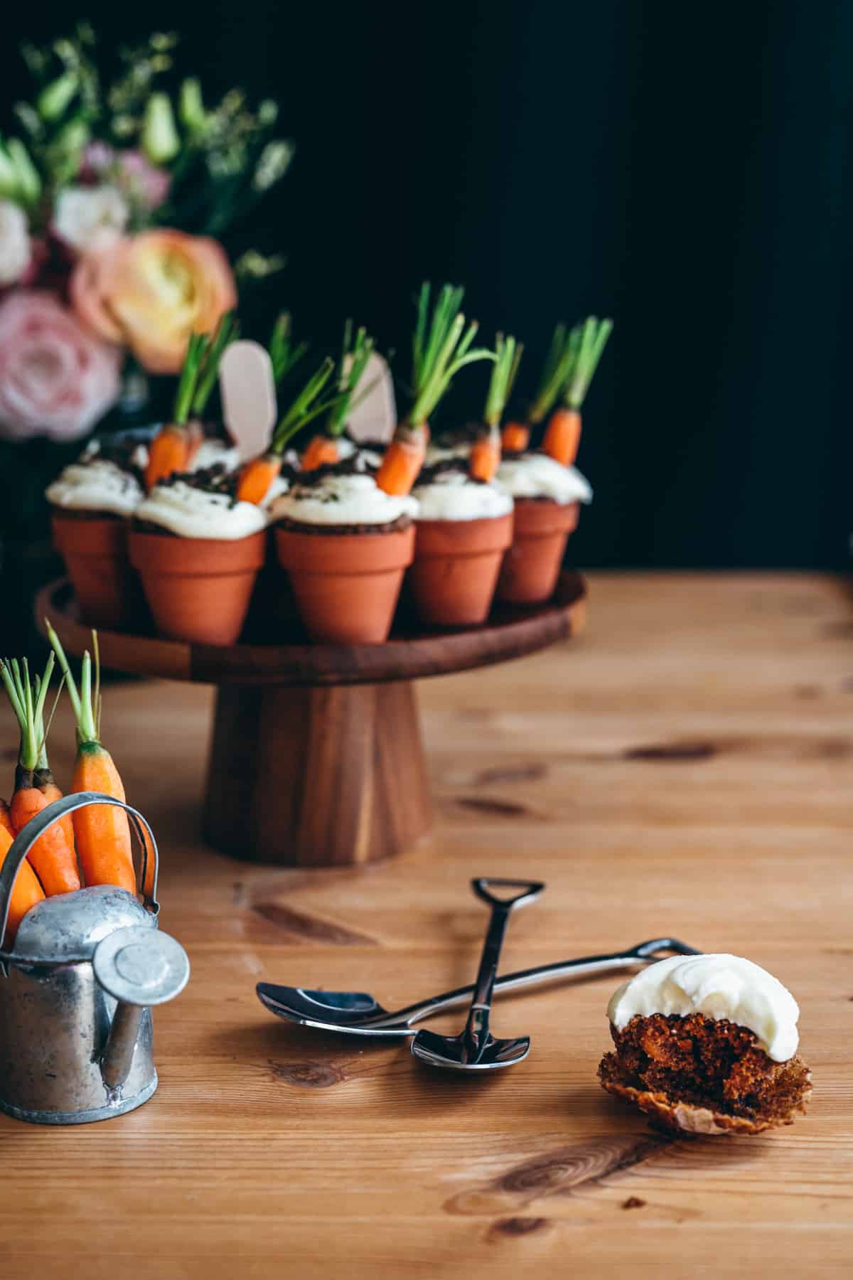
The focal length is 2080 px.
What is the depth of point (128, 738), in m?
1.047
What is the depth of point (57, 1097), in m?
0.674
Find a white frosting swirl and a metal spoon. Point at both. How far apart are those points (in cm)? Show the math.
White frosting swirl: at (712, 998), depth ≈ 67.6 cm
Metal spoon: at (401, 1019), depth ≈ 73.0 cm
Difference in the image plane ≈ 10.3 cm
Depth difference = 73.0 − 67.6 = 5.4 cm
Distance = √(difference in the image plane² + depth difference²) = √(10.3² + 5.4²) = 11.6 cm
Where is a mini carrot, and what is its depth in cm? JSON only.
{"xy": [95, 776], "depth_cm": 69.7}
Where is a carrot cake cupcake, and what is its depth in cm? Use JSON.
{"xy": [706, 1047], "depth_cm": 67.3}
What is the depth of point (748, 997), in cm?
67.3
